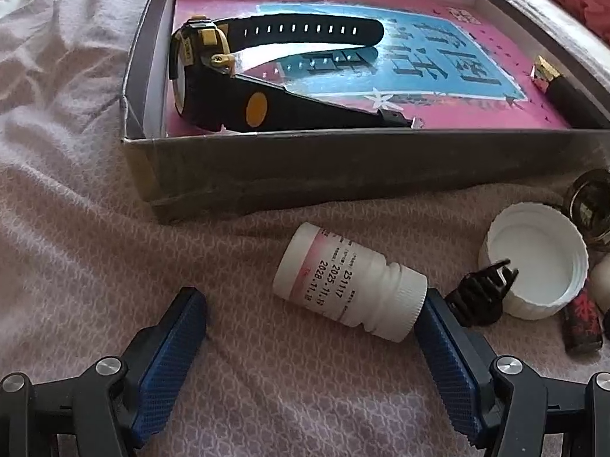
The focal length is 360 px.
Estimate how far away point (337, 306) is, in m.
0.103
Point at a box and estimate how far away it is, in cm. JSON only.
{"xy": [376, 159], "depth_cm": 12.0}
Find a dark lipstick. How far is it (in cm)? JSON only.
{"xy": [564, 91], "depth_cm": 20.0}
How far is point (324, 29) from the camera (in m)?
0.187
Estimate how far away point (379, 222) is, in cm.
13.4
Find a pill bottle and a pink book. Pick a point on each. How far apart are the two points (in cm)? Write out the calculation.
Pill bottle: at (348, 282), depth ≈ 10.4 cm
Pink book: at (434, 56), depth ≈ 21.4 cm
Gap in the image plane ≈ 13.7 cm
Depth gap = 21.4 − 10.4 = 11.0 cm
Straight-line distance = √(gap in the image plane² + depth gap²) = √(13.7² + 11.0²) = 17.6 cm
